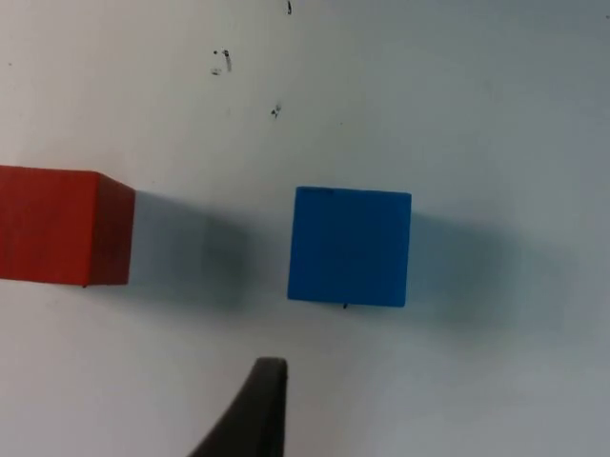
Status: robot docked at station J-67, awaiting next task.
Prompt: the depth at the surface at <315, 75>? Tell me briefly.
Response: 304 mm or so.

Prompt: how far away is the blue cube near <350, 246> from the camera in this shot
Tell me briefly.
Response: 246 mm.

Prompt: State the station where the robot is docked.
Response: The robot is docked at station J-67.

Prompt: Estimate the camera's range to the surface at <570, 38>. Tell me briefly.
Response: Roughly 302 mm.

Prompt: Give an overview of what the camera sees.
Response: A red block at the left edge and a blue block near the middle sit on a pale surface with a few small dark marks. Both cast shadows to the right, and a dark shape, probably part of the gripper, pokes in from the bottom.

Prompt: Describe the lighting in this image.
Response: Dim and uneven, with soft shadows

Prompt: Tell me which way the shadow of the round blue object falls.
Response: The blue object is square rather than round, and its shadow falls to the right.

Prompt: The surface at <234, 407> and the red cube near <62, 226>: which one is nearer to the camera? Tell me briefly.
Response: The surface at <234, 407> sits closer.

